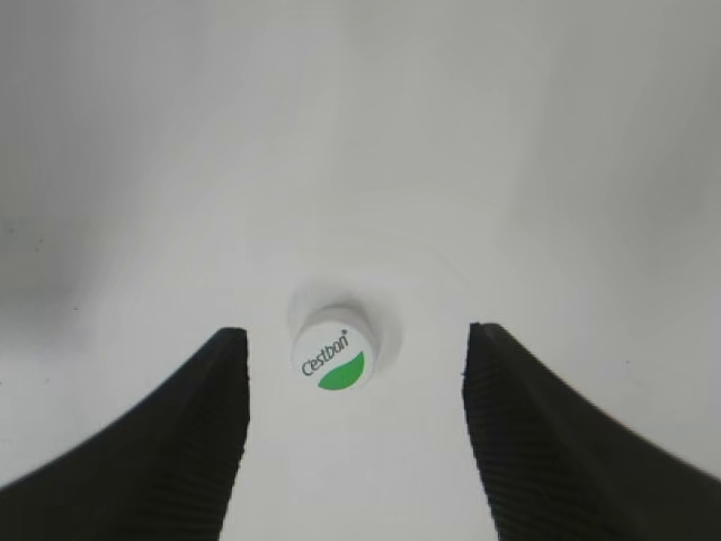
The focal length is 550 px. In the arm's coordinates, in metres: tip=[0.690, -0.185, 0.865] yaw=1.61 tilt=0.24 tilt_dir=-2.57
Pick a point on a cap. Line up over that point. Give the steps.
Cap: pixel (355, 373)
Spot straight below the gripper: (381, 273)
Error right in the image ~ -0.009 m
Error up in the image ~ -0.036 m
Image right, in the arm's axes = (cos(yaw), sin(yaw)) = (cos(1.61), sin(1.61)) = (-0.039, 0.999)
Image up, in the arm's axes = (-sin(yaw), cos(yaw)) = (-0.999, -0.039)
Move = error right * image right + error up * image up = -0.009 * (-0.039, 0.999) + (-0.036) * (-0.999, -0.039) = (0.036, -0.008) m
Target = tip + move = (0.690, -0.185) + (0.036, -0.008) = (0.726, -0.193) m
Distance to move = sqrt(0.036**2 + (-0.008)**2) = 0.037 m
Lined up to begin with (within 0.02 m)? 0.037 >= 0.02, so no
